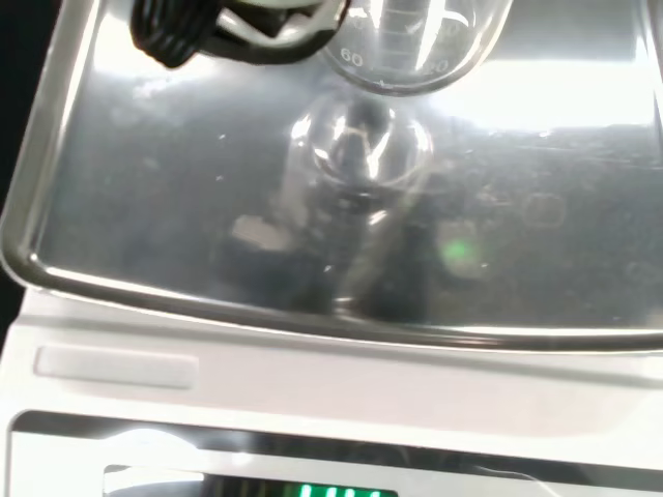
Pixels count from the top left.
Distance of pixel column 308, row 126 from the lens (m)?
0.186 meters

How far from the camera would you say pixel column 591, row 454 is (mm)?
171 millimeters

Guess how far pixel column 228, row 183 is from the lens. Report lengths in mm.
177 millimeters

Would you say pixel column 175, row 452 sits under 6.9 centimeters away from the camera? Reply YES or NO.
NO

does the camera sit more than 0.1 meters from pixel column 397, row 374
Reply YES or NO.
YES

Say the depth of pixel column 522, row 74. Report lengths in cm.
19.4 centimeters

